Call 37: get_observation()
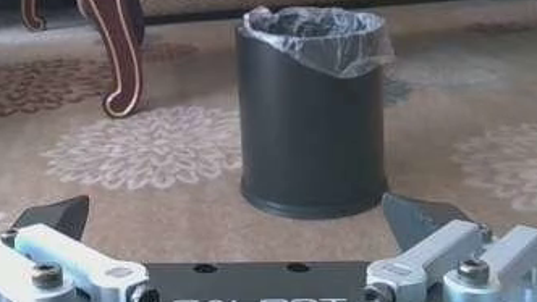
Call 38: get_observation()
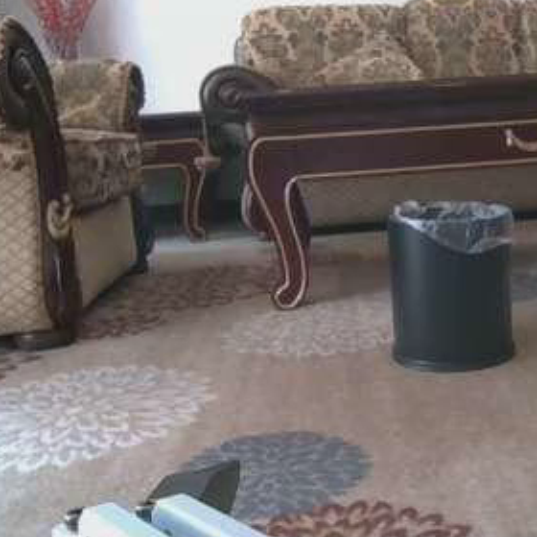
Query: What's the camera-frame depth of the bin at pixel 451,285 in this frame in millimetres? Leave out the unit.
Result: 1267
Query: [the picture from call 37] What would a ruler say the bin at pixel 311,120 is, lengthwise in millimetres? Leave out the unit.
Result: 318
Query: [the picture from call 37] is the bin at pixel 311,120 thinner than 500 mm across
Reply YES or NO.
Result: YES.
